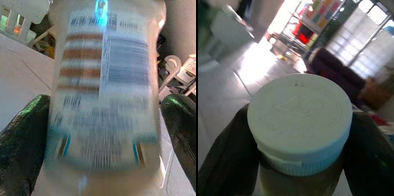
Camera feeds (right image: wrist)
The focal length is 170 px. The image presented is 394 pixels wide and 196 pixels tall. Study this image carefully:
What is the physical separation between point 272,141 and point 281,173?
0.060 ft

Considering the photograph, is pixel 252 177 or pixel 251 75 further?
pixel 251 75

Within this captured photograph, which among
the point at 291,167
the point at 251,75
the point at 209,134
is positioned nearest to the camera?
the point at 291,167

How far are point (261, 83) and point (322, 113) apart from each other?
35.6cm

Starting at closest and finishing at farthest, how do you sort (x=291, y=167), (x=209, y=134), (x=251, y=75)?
1. (x=291, y=167)
2. (x=209, y=134)
3. (x=251, y=75)

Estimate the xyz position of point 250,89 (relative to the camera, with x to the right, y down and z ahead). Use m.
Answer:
(-0.095, -0.018, 0.344)

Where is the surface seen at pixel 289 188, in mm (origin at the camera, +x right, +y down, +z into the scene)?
(-3, 38, 69)

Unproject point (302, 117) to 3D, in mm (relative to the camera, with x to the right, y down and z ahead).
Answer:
(2, 7, 63)

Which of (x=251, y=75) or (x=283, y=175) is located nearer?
(x=283, y=175)

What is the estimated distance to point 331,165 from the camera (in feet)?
0.22

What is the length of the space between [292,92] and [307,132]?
0.065 ft

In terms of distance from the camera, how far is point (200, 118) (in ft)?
0.66

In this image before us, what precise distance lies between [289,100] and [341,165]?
35 millimetres

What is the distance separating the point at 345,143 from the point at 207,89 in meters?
0.24

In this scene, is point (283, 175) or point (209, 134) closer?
point (283, 175)

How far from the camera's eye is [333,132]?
5.8 centimetres

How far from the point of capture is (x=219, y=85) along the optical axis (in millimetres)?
281

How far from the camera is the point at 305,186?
68mm

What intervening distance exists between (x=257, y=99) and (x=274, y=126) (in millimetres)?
16

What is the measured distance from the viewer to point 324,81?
0.249 ft

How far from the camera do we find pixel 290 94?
0.232 feet

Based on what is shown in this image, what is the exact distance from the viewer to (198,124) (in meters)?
0.19

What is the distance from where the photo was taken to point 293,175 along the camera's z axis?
65 mm
